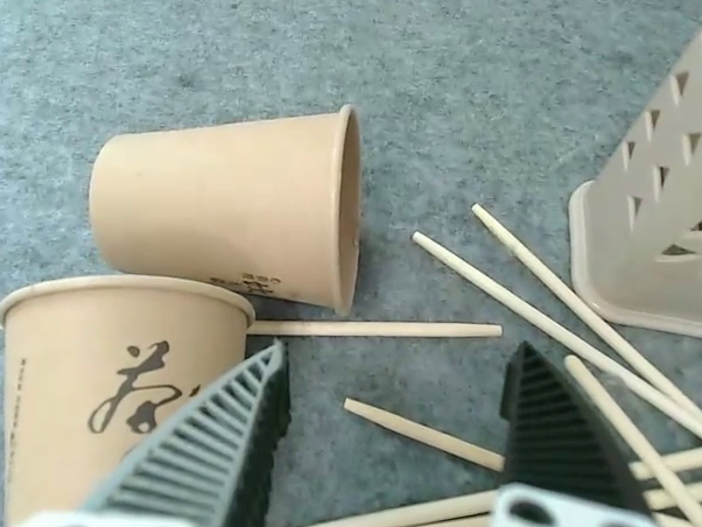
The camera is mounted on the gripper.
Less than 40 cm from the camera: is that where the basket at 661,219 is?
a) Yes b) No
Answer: a) Yes
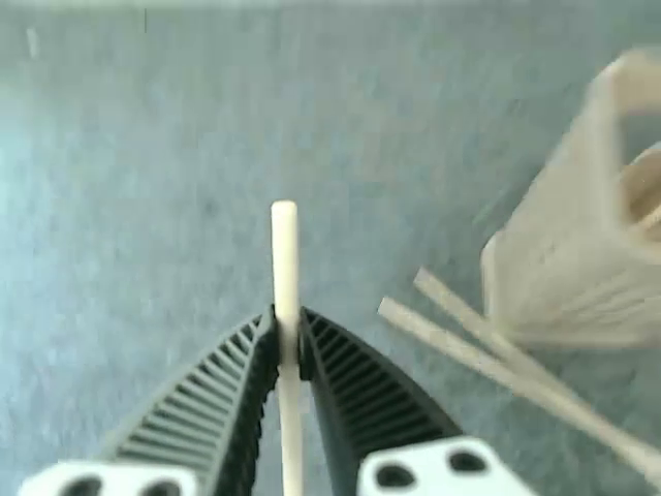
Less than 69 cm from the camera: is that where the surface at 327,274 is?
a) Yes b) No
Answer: a) Yes
